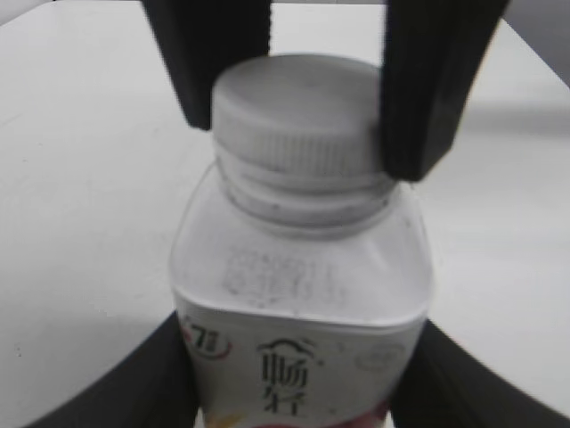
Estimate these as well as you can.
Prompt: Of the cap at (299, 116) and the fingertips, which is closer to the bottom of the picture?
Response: the fingertips

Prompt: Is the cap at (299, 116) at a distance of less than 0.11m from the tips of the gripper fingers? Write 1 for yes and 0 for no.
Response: 1

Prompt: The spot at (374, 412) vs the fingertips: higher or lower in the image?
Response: lower

